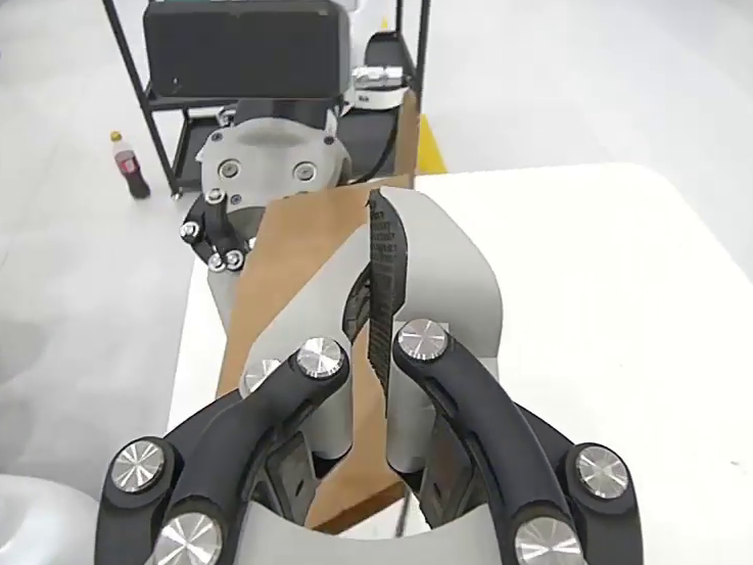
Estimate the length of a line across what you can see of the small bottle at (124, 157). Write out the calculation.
Physical span ~ 22.4 cm
Opposite edges: (112, 132), (144, 198)
Span in pixels = sqrt((144 - 112)**2 + (198 - 132)**2) = 73 px
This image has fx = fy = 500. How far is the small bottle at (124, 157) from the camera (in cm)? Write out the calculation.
Distance = focal length * physical span / span in pixels = 500 * 22.4 / 73 = 153.4 cm
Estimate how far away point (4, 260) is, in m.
1.442
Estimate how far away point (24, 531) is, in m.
0.633
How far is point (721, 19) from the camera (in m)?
2.504
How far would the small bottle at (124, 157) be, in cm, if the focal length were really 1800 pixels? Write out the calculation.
Distance = focal length * physical span / span in pixels = 1800 * 22.4 / 73 = 552.3 cm
